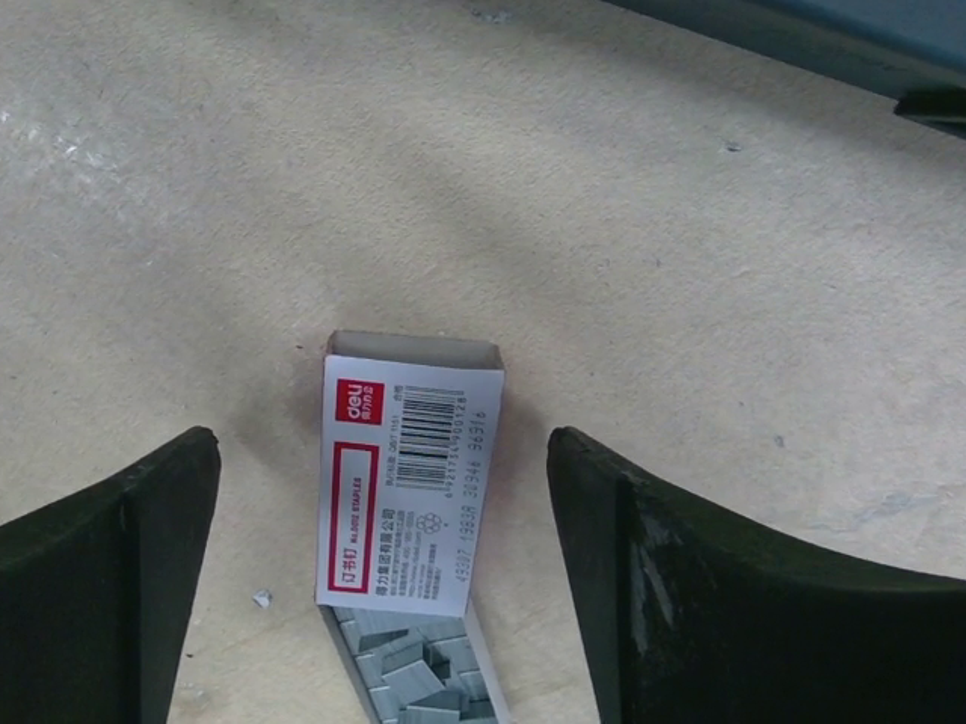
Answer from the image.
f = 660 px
Q1. I need the width of the red-and-white box. I need it in cm. Tell me briefly.
A1. Roughly 3.7 cm.

